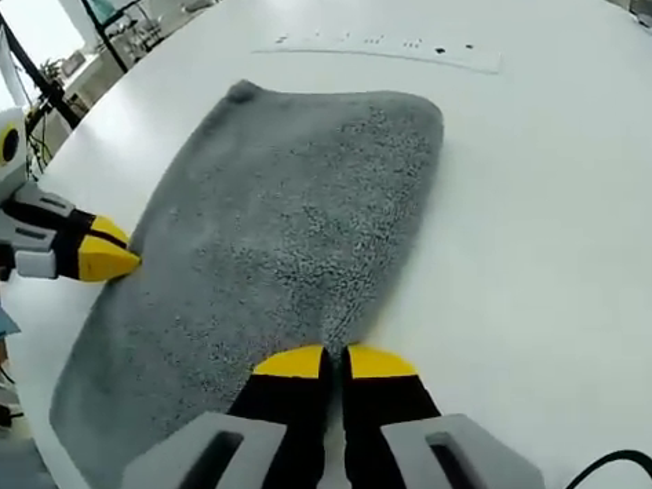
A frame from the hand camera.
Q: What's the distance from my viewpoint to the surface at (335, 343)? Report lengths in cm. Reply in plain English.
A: The camera sees the surface at (335, 343) at a depth of 11.5 centimeters.
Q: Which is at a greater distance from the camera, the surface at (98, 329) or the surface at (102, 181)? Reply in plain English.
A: Measured from the camera, the farther of the surface at (98, 329) and the surface at (102, 181) is the surface at (102, 181).
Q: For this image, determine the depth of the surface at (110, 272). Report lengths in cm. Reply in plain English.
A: The distance from the camera to the surface at (110, 272) is 15.6 centimeters.
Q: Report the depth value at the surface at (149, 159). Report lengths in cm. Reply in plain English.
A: The surface at (149, 159) appears at a camera distance of 24.8 centimeters.
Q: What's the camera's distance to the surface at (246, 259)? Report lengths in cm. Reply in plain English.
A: The surface at (246, 259) is at a depth of 14.1 centimeters.
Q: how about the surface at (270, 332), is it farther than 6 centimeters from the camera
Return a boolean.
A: True
